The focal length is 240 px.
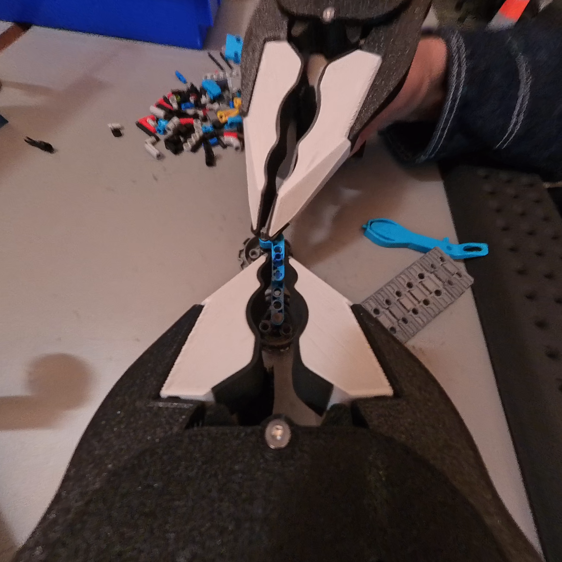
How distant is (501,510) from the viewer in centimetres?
4.4

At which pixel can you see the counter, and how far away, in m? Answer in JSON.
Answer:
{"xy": [106, 243], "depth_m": 0.180}

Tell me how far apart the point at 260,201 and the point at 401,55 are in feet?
0.313

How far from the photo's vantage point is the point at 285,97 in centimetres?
12.6

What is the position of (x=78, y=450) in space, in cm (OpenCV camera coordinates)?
(-4.5, 3.8, 5.2)

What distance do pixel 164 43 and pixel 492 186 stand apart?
419mm

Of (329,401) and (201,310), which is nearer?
(329,401)

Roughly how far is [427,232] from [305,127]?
0.150m

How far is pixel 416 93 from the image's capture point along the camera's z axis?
198 millimetres

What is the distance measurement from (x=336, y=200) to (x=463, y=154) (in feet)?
0.494

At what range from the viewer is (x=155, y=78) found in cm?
27.2

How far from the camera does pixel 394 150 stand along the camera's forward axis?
266 mm

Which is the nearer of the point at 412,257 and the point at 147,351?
the point at 147,351

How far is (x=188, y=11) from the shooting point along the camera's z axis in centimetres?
27.2

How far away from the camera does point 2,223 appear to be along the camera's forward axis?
0.580 ft

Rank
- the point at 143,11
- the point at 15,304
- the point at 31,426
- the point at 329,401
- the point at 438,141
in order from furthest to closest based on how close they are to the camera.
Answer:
the point at 143,11
the point at 438,141
the point at 15,304
the point at 31,426
the point at 329,401

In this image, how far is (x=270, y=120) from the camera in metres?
0.128

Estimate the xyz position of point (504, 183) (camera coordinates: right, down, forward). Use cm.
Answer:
(22.1, -9.7, 23.4)

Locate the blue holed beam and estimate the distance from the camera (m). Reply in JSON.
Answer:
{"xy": [277, 273], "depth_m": 0.136}
